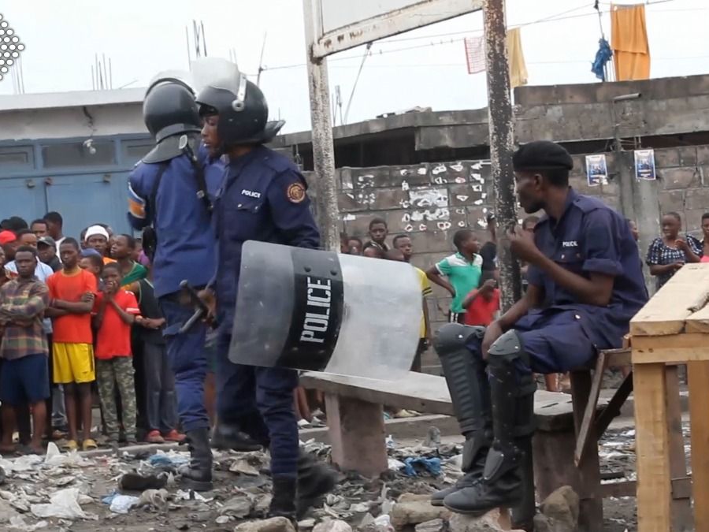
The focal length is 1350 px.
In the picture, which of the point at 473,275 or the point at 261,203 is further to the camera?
the point at 473,275

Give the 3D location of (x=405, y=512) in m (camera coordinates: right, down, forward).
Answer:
(0.22, 1.05, 5.79)

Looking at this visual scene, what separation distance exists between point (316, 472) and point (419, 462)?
62.0 inches

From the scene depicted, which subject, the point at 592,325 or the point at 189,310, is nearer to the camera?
the point at 592,325

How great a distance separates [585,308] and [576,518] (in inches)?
35.7

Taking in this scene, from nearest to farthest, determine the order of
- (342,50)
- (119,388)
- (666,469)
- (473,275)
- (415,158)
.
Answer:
1. (666,469)
2. (342,50)
3. (119,388)
4. (473,275)
5. (415,158)

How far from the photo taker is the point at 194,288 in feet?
22.9

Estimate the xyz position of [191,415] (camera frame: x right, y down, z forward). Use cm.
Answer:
(-83, 76, 688)

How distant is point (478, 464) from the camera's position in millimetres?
5611

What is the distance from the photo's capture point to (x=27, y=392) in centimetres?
973

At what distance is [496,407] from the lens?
538 centimetres

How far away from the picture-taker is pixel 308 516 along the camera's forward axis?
6.27 metres

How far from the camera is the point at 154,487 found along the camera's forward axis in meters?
7.08

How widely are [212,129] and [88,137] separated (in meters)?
13.2

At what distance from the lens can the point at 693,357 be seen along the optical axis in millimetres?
4244

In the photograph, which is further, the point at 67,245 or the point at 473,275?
the point at 473,275

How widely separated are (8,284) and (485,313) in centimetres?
425

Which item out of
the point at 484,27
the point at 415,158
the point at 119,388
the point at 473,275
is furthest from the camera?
the point at 415,158

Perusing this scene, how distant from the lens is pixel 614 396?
5898 mm

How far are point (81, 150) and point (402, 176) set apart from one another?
246 inches

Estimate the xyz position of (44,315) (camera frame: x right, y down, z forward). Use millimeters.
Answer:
(-2273, 364, 9878)

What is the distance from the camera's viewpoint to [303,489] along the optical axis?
630cm

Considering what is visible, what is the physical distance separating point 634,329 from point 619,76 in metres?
18.9
